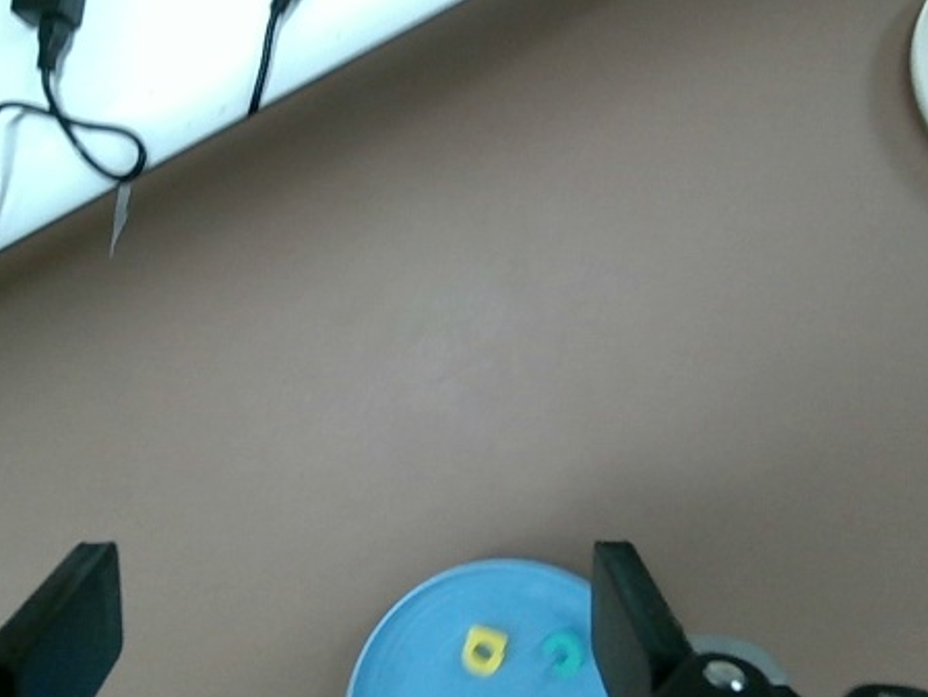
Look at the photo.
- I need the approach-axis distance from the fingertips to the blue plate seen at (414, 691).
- 314 mm
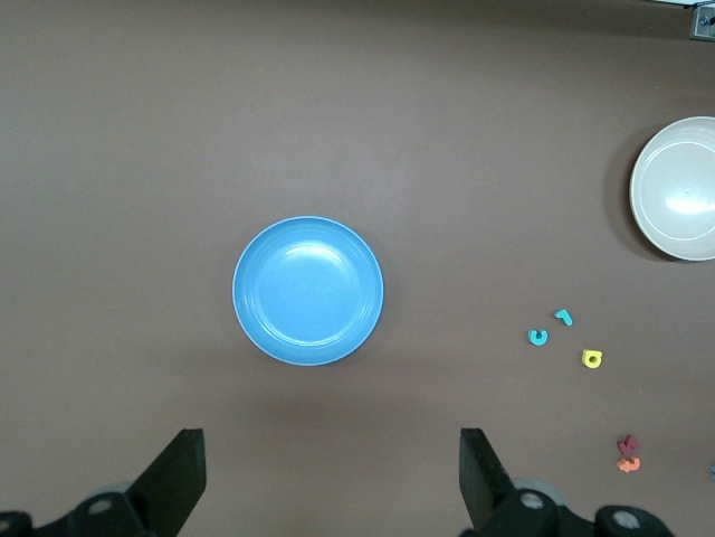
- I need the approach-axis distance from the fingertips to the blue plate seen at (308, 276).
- 427 mm
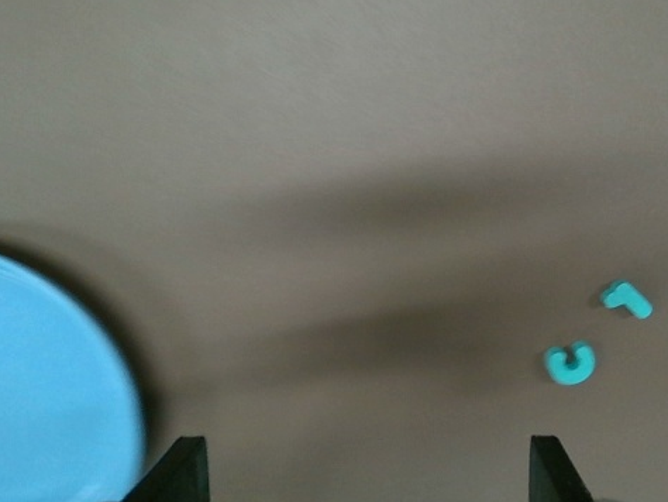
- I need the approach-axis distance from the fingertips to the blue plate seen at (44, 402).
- 125 mm
